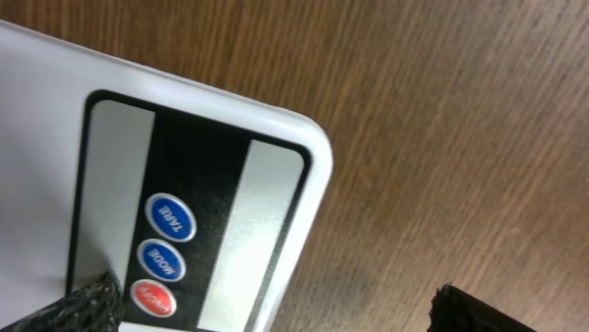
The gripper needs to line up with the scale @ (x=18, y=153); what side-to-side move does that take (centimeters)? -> 6.3 left
